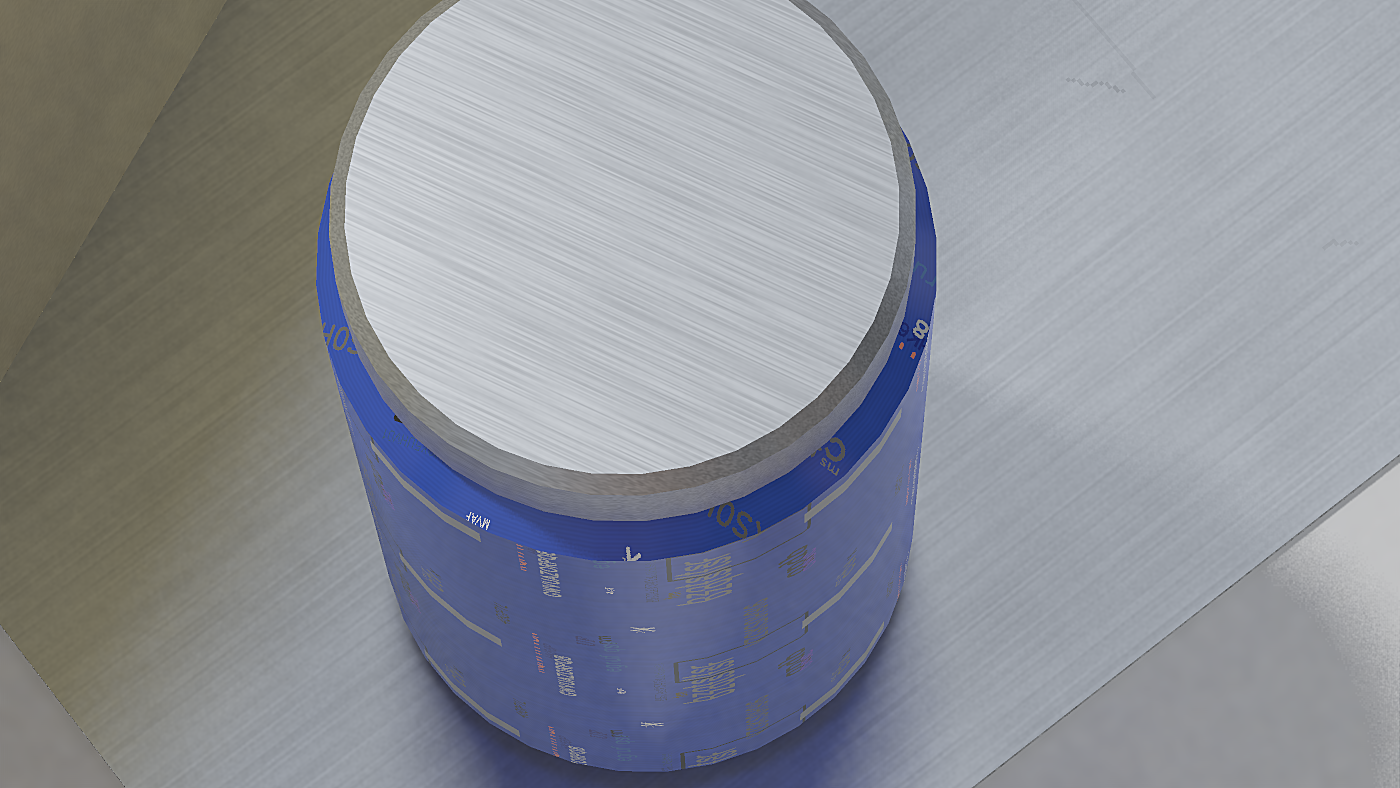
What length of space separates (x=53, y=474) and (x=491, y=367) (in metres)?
0.157

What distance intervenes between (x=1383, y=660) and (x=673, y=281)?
171mm

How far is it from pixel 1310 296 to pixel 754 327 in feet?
0.546

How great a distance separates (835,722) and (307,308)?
0.320 feet

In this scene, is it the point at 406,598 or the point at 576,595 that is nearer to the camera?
the point at 576,595

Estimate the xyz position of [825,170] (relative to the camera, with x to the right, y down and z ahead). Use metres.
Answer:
(0.015, -0.026, 0.612)

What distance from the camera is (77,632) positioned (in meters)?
0.740

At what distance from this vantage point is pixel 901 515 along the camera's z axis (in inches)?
26.98

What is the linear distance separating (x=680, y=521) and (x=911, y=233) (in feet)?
0.143

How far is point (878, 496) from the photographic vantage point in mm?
651

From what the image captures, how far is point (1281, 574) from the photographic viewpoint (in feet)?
2.433

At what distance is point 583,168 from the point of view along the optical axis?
0.613 m

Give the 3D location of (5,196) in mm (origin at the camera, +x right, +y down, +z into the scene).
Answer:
(-94, -27, 711)

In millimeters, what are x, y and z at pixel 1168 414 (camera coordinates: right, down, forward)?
(67, 3, 747)

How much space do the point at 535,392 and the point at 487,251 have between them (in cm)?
1.8

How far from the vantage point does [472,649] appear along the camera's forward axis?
68.9 cm

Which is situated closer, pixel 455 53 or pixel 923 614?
pixel 455 53

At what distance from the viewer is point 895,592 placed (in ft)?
2.377

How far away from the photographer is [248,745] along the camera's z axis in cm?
73.5

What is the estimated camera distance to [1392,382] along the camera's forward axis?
74.8cm

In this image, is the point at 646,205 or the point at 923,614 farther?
the point at 923,614
